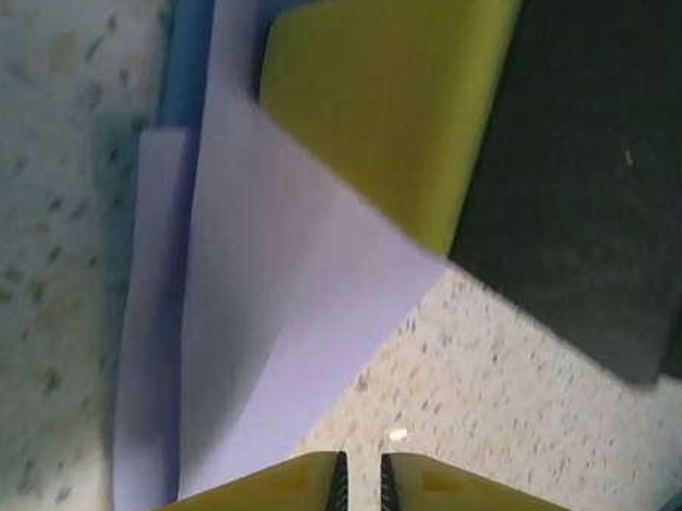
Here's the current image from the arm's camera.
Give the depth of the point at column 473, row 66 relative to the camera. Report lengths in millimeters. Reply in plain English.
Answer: The point at column 473, row 66 lies at roughly 64 millimeters from the camera.
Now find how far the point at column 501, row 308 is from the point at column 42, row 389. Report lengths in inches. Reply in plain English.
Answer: Measured in 3D, the distance from the point at column 42, row 389 to the point at column 501, row 308 is 4.7 inches.
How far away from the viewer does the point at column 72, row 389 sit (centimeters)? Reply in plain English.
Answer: The distance from the camera to the point at column 72, row 389 is 9.1 centimeters.
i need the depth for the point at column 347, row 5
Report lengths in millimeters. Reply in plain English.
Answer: Relative to the camera, the point at column 347, row 5 sits at a depth of 75 millimeters.
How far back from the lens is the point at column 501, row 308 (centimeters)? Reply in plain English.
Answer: The estimated depth of the point at column 501, row 308 from the camera is 16.6 centimeters.
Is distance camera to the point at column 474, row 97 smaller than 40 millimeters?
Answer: No.
